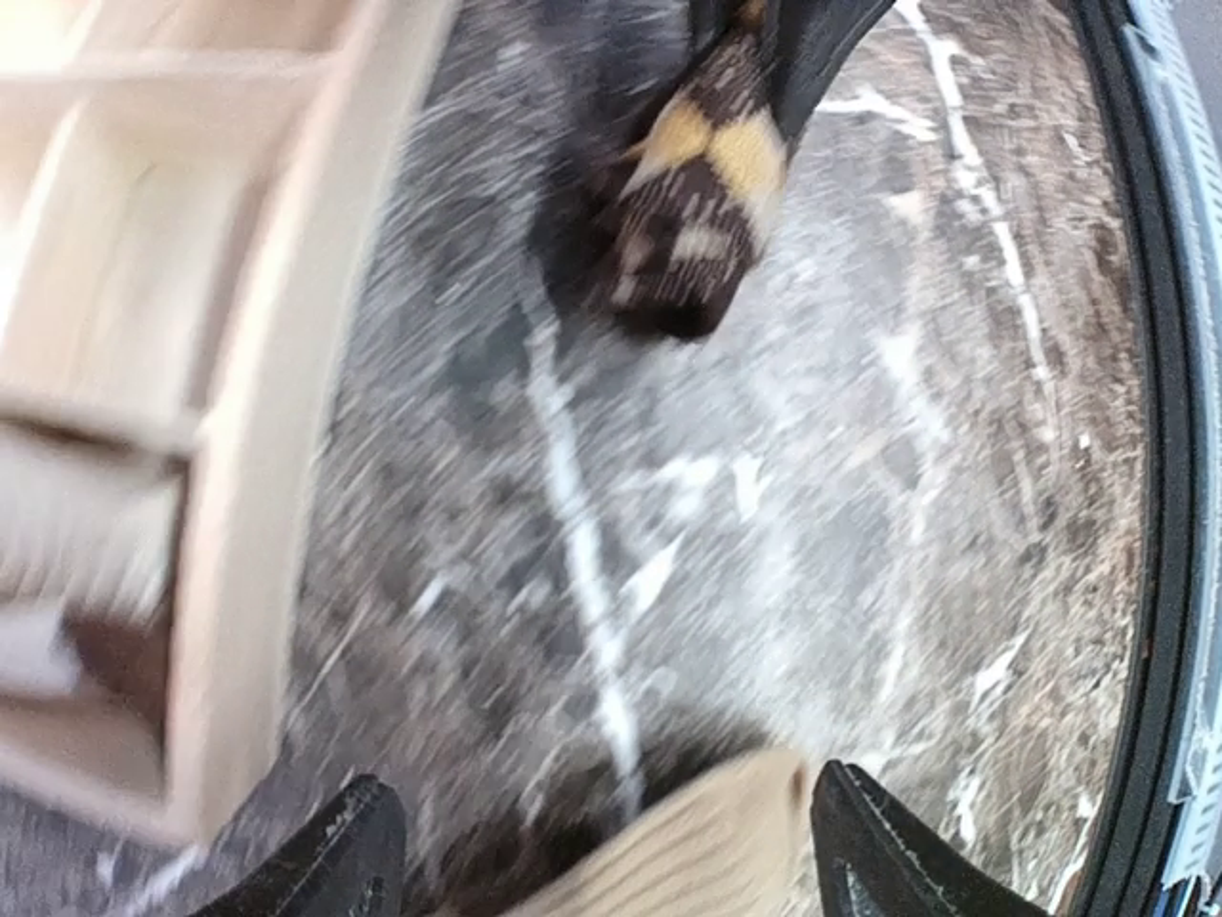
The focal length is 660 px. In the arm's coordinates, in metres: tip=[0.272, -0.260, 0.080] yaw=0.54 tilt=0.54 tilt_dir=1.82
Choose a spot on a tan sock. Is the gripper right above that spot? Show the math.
Tan sock: pixel (718, 849)
Spot straight below the gripper: (564, 700)
Error right in the picture ≈ 0.032 m
Error up in the picture ≈ -0.033 m
Picture right, in the arm's axes = (cos(yaw), sin(yaw)) = (cos(0.54), sin(0.54)) = (0.858, 0.514)
Picture up, in the arm's axes = (-sin(yaw), cos(yaw)) = (-0.514, 0.858)
Move = error right * picture right + error up * picture up = 0.032 * (0.858, 0.514) + (-0.033) * (-0.514, 0.858) = (0.044, -0.012) m
Goal = tip + move = (0.272, -0.260) + (0.044, -0.012) = (0.316, -0.272) m
Length of the move = sqrt(0.044^2 + (-0.012)^2) = 0.046 m
Lined up (within 0.02 m)? 0.046 >= 0.02, so no
